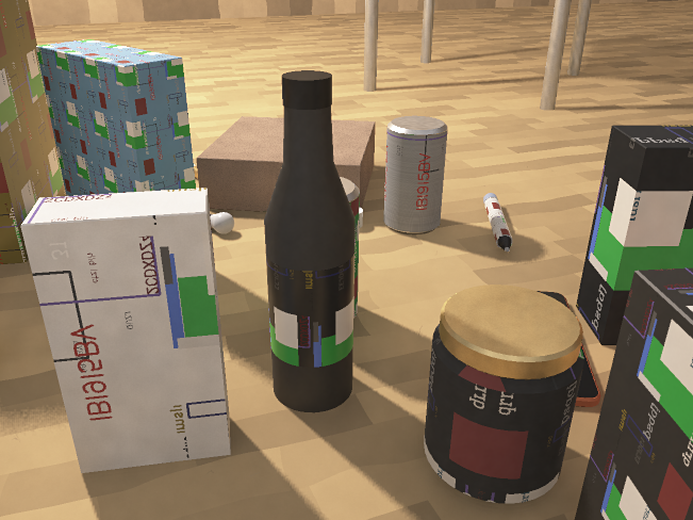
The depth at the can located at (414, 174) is 26.6 in.
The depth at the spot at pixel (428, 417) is 15.5 in.
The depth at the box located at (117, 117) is 21.6 in.
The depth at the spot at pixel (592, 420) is 17.5 in.
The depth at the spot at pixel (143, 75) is 20.8 in.
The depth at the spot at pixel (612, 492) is 10.7 in.
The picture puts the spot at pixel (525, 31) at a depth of 87.8 in.
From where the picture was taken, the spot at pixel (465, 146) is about 39.9 in away.
